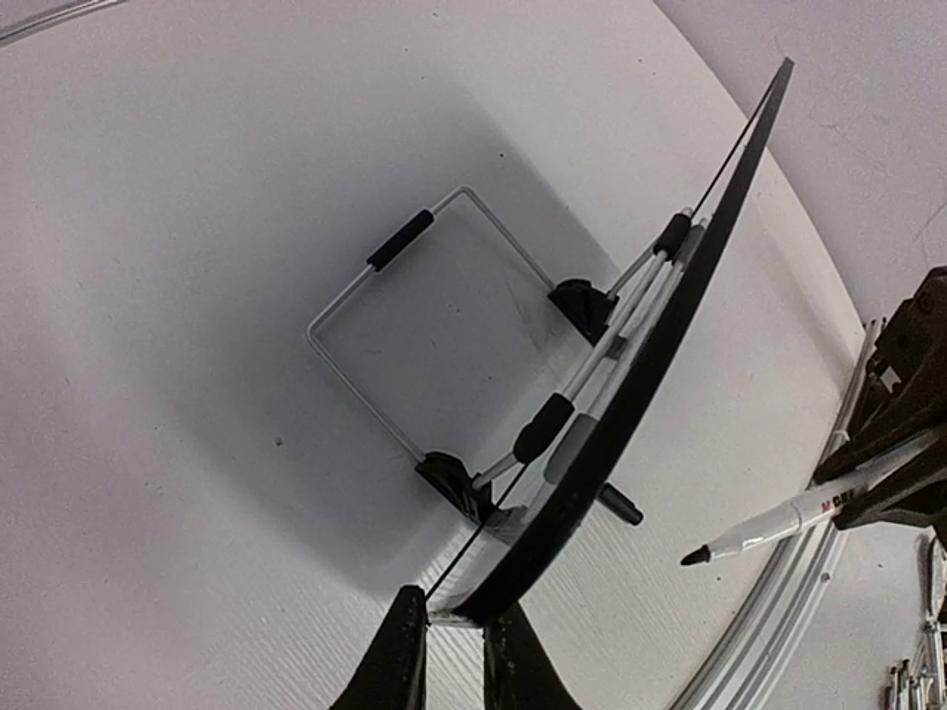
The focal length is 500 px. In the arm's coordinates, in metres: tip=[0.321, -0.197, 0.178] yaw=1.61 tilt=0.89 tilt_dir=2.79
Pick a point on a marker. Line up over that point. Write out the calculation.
Marker: at (814, 506)
Where the gripper would land: (462, 600)
Offset right in the image ≈ 0.091 m
Offset up in the image ≈ 0.012 m
Image right, in the arm's axes = (cos(yaw), sin(yaw)) = (cos(1.61), sin(1.61)) = (-0.039, 0.999)
Image up, in the arm's axes = (-sin(yaw), cos(yaw)) = (-0.999, -0.039)
Move = offset right * image right + offset up * image up = 0.091 * (-0.039, 0.999) + 0.012 * (-0.999, -0.039) = (-0.016, 0.090) m
Target = tip + move = (0.321, -0.197) + (-0.016, 0.090) = (0.305, -0.107) m
Length of the move = sqrt((-0.016)^2 + 0.090^2) = 0.091 m
Already lined up (within 0.02 m)? 0.091 >= 0.02, so no
